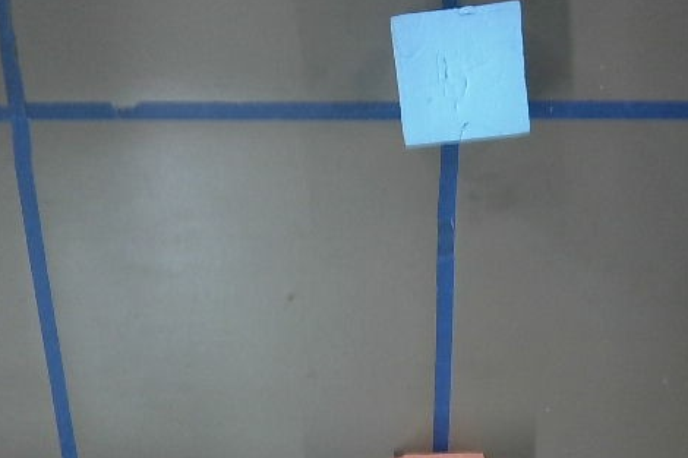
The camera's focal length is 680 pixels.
Depth reading at the block at [458, 56], in mm?
Answer: 313 millimetres
check: width of the block at [458, 56] < 78 millimetres? Write 1 for yes and 0 for no.
Answer: 1
